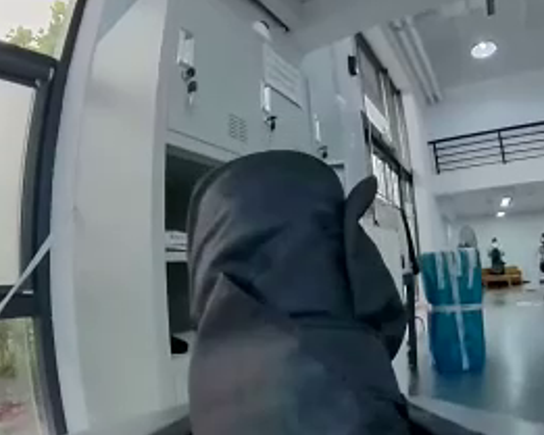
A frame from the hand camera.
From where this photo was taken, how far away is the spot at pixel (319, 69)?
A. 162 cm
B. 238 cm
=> B
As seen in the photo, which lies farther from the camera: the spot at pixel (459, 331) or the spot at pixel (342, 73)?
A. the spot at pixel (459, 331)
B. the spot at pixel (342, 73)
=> B
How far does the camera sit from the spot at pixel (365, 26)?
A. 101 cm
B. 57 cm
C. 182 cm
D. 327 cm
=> C
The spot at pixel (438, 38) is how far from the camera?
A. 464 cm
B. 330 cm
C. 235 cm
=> A
